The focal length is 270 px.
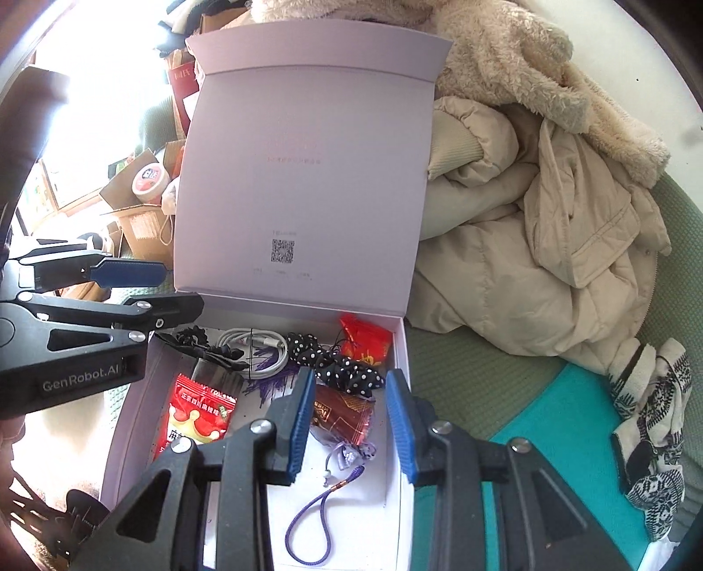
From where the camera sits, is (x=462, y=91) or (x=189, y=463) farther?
(x=462, y=91)

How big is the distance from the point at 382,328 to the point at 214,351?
156 millimetres

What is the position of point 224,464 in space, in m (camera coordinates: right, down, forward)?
(-0.033, 0.042, 0.056)

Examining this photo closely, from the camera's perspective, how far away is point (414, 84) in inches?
7.18

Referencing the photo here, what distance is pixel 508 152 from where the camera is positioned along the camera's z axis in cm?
20.6

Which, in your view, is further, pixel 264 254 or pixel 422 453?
pixel 264 254

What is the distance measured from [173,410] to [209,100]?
282mm

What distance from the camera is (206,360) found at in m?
0.213

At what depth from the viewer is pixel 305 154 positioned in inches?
7.86

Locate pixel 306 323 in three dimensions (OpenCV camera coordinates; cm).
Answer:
(-4.1, 2.0, 25.4)

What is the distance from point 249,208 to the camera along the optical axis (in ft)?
0.694

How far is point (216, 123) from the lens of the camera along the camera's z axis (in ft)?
0.612

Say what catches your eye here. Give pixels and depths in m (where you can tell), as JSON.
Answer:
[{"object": "dark red wrapper", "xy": [342, 413], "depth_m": 0.189}, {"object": "patterned socks", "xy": [650, 439]}, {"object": "coiled white cable", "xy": [259, 347]}, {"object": "open pale box", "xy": [402, 352], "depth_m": 0.226}, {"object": "red snack packet", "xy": [197, 417], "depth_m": 0.173}, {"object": "green cushion", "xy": [462, 382], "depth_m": 0.270}]

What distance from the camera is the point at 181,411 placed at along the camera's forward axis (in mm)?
174

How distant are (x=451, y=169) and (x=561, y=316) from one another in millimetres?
214

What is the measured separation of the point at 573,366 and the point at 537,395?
0.331 feet

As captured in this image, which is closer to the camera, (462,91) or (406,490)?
(406,490)

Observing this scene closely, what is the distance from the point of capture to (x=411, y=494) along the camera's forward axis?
143 millimetres
